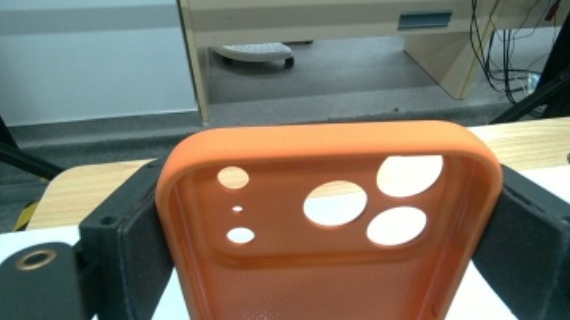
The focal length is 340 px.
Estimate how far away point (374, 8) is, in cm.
128.6
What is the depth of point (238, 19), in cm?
123.7
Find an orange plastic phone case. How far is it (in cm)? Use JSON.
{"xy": [301, 282], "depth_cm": 9.6}
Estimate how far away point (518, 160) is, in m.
0.361
